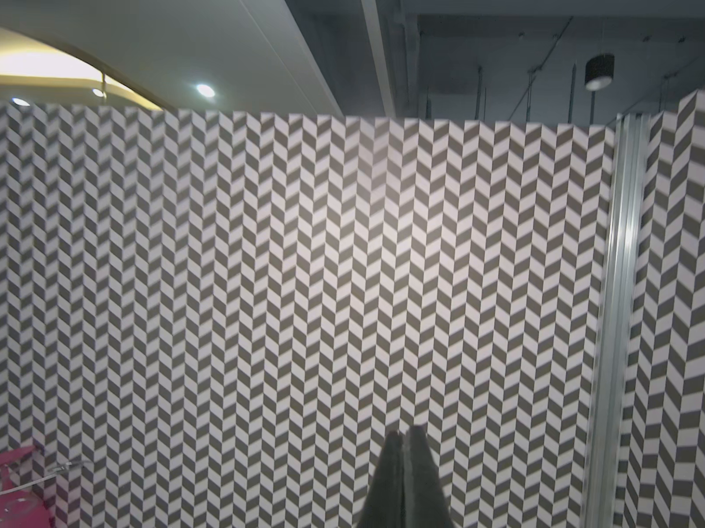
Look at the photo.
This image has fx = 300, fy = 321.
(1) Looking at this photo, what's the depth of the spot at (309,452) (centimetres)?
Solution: 52.4 centimetres
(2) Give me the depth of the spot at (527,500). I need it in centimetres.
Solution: 46.1 centimetres
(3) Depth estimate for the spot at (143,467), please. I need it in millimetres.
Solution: 576 millimetres
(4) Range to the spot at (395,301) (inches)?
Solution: 19.3 inches
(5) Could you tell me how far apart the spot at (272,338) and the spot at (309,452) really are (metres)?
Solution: 0.201 metres
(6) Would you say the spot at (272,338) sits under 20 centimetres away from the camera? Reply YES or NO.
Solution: NO
